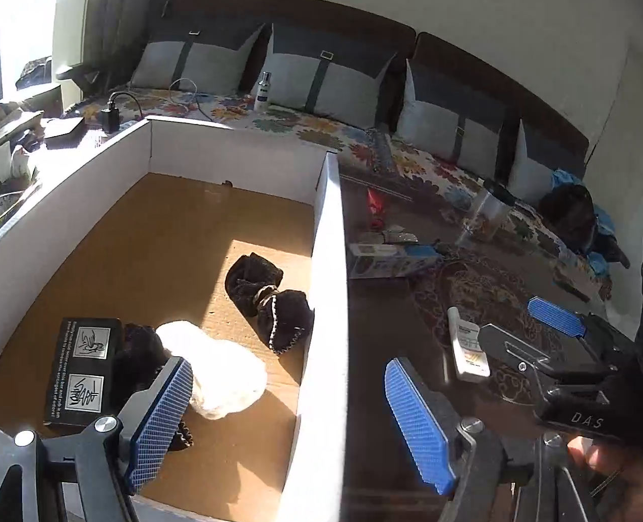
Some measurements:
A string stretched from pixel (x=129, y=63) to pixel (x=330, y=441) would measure 178 cm.
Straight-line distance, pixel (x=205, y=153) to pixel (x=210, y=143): 2 cm.
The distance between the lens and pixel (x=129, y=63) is 113 cm.
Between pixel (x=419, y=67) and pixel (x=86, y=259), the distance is 150 cm.
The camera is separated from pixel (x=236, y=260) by 33 cm.
